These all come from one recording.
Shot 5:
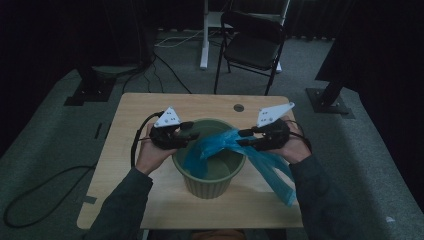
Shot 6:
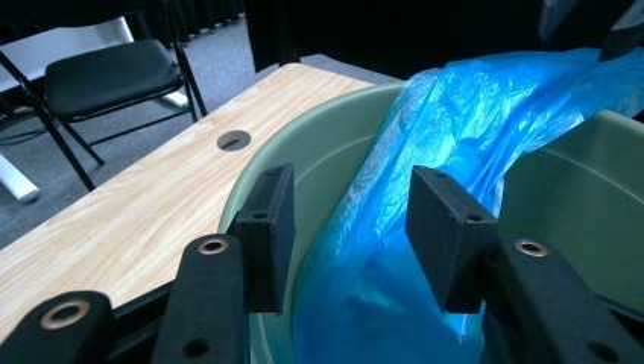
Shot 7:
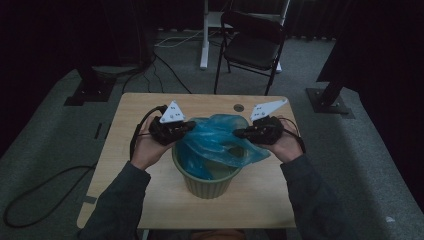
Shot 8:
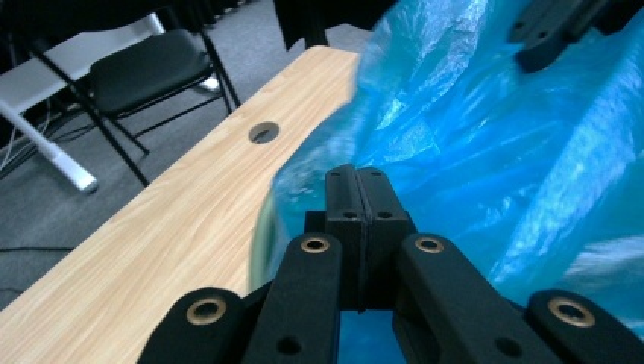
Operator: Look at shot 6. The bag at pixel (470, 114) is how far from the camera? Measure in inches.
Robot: 6.6
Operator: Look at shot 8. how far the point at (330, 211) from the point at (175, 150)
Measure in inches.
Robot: 59.9
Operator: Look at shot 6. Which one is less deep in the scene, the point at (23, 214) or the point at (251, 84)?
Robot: point at (23, 214)
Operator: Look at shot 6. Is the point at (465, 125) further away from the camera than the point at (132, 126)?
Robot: no
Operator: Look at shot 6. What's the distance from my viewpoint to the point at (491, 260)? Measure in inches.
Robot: 2.8
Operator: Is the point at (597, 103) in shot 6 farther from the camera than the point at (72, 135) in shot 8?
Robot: no
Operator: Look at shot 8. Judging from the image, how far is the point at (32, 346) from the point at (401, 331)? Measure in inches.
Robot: 17.6
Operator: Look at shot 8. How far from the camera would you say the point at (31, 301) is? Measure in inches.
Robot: 15.1
